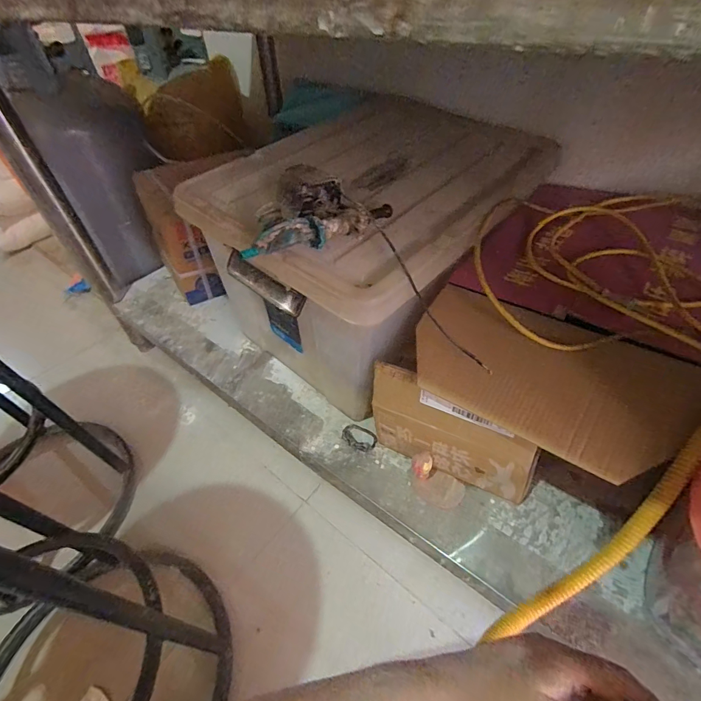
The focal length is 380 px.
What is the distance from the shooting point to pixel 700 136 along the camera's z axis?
0.649 meters

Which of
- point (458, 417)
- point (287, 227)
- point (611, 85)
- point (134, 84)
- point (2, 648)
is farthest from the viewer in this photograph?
point (134, 84)

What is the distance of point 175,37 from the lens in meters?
1.027

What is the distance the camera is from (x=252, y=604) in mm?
638

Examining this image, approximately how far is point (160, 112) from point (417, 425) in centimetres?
105.6

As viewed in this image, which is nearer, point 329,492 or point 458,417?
point 458,417

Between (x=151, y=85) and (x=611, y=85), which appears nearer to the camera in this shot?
(x=611, y=85)

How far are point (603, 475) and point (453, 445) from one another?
0.192 m

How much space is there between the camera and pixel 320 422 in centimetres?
71.8

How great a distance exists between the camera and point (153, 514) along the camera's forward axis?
75.3 cm

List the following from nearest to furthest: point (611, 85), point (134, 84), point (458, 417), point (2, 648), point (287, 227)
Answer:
point (287, 227)
point (458, 417)
point (2, 648)
point (611, 85)
point (134, 84)

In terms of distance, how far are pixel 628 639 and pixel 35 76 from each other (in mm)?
1324

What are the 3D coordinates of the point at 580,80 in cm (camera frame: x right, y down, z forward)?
(42.0, -49.3, 69.6)

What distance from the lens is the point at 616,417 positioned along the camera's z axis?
42.6 cm

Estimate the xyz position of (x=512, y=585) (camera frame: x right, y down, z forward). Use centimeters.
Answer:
(21.1, 30.7, 49.8)

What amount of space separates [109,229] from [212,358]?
483 millimetres

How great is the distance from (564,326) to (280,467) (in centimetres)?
60.1

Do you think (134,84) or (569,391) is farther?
(134,84)

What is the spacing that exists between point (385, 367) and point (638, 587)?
16.74 inches

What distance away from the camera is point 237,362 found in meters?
0.806

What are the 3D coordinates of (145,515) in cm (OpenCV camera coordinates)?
(-40.3, 32.4, 75.0)

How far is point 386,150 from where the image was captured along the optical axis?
0.713m

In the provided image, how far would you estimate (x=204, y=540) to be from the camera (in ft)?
2.374
